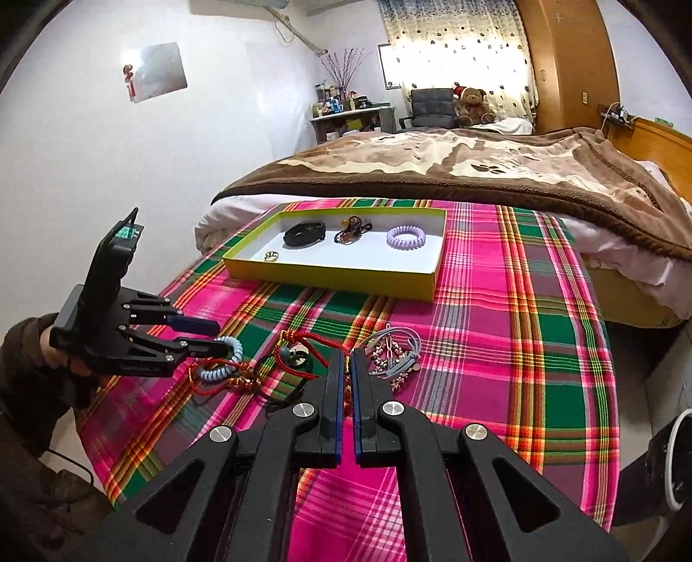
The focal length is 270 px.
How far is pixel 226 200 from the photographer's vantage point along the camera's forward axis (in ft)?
2.66

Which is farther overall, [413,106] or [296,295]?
[413,106]

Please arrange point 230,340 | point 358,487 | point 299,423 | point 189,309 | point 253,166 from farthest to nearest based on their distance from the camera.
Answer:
point 253,166, point 189,309, point 230,340, point 358,487, point 299,423

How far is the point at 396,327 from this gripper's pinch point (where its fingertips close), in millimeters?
93

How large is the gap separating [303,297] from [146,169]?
4.765 feet

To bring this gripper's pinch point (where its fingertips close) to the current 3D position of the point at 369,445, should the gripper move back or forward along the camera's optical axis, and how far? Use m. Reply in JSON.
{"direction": "back", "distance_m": 0.062}

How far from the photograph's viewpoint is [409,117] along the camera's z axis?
2.11 m

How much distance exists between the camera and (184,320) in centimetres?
23.9

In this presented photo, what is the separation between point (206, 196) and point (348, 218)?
1496 mm

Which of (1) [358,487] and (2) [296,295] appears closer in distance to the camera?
(1) [358,487]

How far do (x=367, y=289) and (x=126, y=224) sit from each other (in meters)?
0.24

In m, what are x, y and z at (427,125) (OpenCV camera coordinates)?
(0.769, -1.512, 2.017)

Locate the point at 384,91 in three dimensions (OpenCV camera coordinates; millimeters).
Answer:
(413, -2052, 2155)

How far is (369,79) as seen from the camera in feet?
6.94

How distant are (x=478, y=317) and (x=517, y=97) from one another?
2.68 metres

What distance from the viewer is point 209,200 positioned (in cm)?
150.2

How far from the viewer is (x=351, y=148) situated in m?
1.22

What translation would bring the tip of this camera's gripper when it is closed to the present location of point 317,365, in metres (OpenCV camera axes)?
(-0.023, 0.026, 0.085)

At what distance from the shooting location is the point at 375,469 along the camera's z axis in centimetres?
13.8

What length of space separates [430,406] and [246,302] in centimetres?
23.4

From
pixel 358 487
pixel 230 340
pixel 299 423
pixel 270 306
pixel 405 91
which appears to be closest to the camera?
pixel 299 423

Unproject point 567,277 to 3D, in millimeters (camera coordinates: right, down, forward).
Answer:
(252, -14, 222)

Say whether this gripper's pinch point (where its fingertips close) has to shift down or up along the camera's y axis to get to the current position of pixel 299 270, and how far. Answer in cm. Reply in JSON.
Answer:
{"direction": "up", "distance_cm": 5.8}

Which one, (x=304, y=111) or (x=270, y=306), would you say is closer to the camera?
(x=270, y=306)

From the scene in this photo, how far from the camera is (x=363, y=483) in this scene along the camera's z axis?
13.1 centimetres

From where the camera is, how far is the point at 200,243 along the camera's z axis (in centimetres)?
90.3

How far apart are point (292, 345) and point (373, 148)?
4.057 ft
